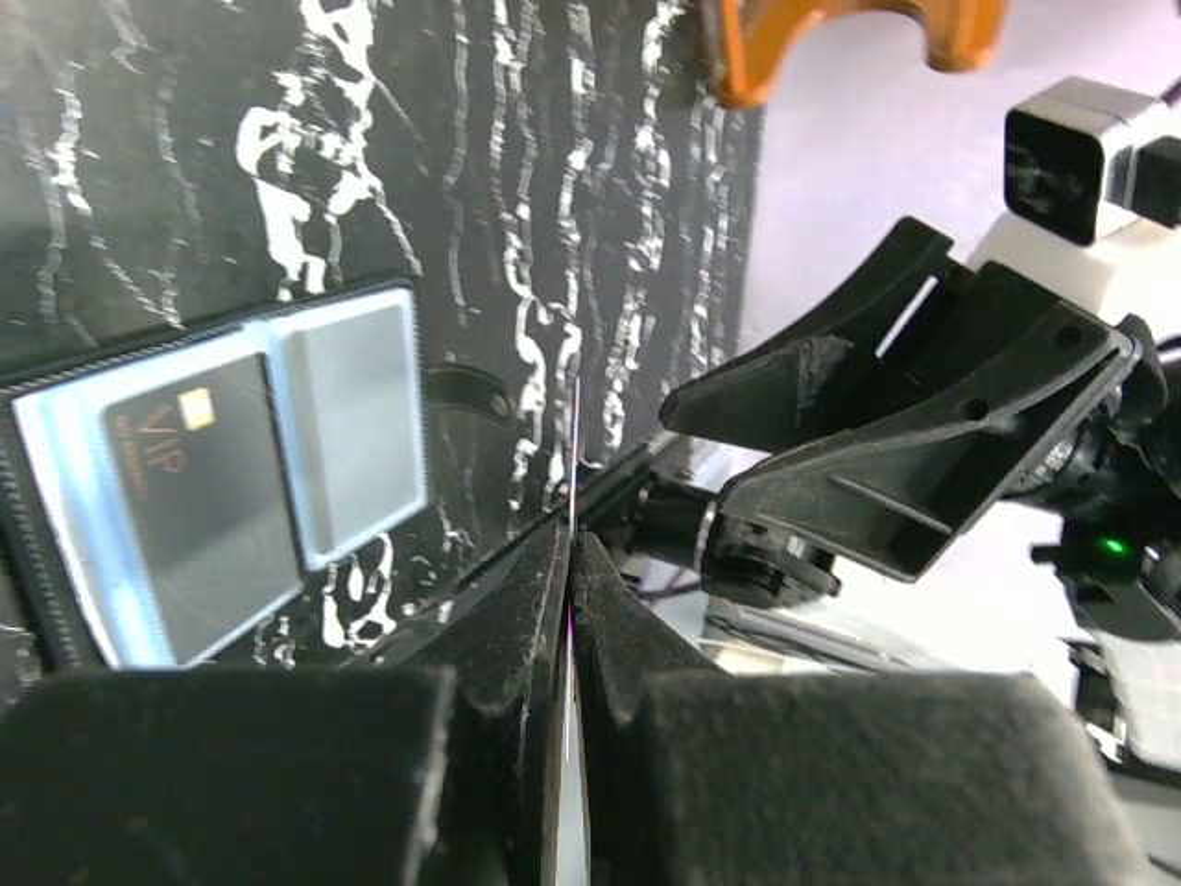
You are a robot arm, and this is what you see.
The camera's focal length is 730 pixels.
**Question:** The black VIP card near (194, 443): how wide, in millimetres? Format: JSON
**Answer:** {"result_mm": 48}

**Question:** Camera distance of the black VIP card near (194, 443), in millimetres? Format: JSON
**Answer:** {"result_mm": 207}

